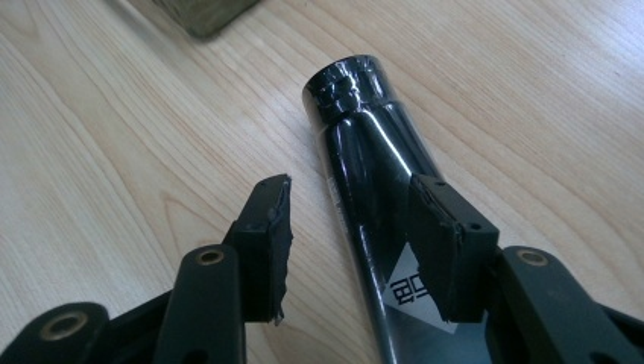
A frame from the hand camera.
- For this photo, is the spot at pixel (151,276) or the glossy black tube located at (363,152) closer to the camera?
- The glossy black tube located at (363,152), by the look of it.
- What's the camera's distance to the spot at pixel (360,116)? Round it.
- Estimated at 12 cm.
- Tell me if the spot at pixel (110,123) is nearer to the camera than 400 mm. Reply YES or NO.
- YES
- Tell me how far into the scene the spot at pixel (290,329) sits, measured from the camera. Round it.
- Roughly 14 cm.
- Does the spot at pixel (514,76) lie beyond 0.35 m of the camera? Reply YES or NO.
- NO
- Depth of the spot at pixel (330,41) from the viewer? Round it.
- The spot at pixel (330,41) sits about 18 cm away.
